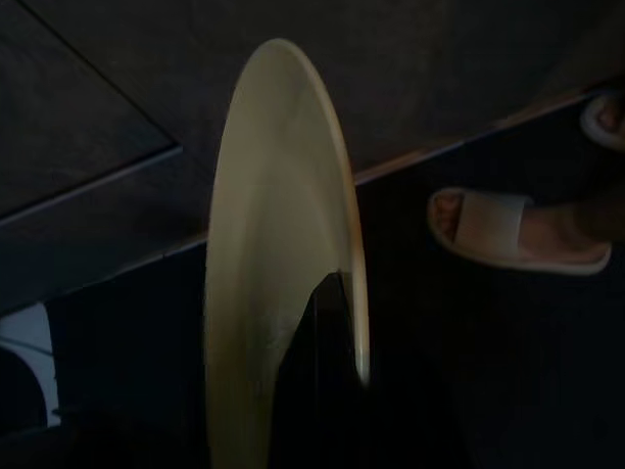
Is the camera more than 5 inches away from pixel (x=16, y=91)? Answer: yes
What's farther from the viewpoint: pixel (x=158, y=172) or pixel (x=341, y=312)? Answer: pixel (x=158, y=172)
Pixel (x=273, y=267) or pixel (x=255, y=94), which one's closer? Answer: pixel (x=255, y=94)
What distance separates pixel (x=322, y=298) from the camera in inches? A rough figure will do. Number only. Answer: 3
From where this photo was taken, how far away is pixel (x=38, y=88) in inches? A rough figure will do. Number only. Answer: 12
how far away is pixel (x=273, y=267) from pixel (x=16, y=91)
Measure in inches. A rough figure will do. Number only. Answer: 10
